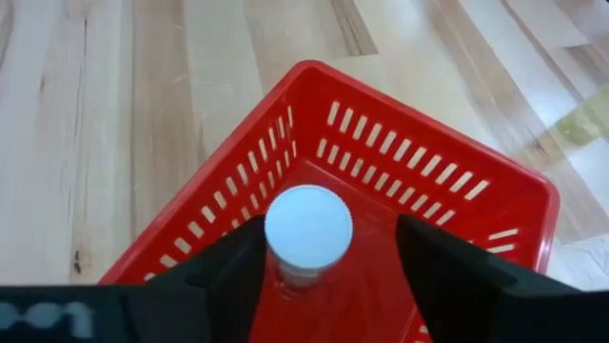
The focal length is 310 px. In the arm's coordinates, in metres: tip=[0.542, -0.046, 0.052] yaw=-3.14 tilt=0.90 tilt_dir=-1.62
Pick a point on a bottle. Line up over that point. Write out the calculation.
Bottle: pixel (307, 229)
Where the gripper would land: (335, 228)
Gap right in the image ≈ -0.011 m
Gap up in the image ≈ -0.002 m
Image right, in the arm's axes = (cos(yaw), sin(yaw)) = (cos(-3.14), sin(-3.14)) = (-1.000, -0.002)
Image up, in the arm's axes = (-sin(yaw), cos(yaw)) = (0.002, -1.000)
Move = gap right · image right + gap up · image up = -0.011 · (-1.000, -0.002) + (-0.002) · (0.002, -1.000) = (0.011, 0.002) m
New position = tip + move = (0.542, -0.046) + (0.011, 0.002) = (0.553, -0.044) m
Distance to move = √(0.011² + 0.002²) = 0.011 m
Lined up already (within 0.02 m)? 0.011 < 0.02, so yes
